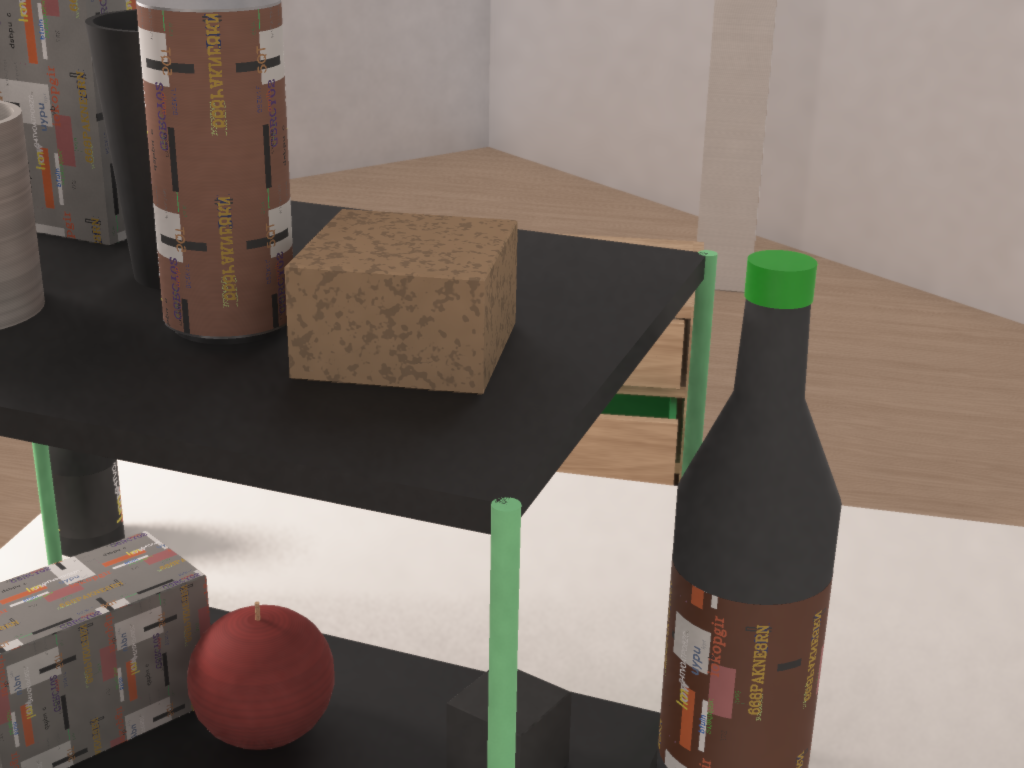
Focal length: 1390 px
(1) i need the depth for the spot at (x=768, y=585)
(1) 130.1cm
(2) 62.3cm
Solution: (2)
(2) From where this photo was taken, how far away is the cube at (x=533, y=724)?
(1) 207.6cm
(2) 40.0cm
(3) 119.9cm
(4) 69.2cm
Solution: (4)
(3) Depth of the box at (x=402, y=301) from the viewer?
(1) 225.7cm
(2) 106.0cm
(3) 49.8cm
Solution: (3)
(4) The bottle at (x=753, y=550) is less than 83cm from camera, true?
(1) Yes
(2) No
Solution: (1)
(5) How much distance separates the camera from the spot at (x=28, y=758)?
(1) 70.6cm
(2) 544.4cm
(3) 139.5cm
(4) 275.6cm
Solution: (1)
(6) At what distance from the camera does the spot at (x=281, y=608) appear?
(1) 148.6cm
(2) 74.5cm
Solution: (2)
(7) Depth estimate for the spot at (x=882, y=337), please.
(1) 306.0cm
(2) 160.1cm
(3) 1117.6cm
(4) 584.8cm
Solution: (1)
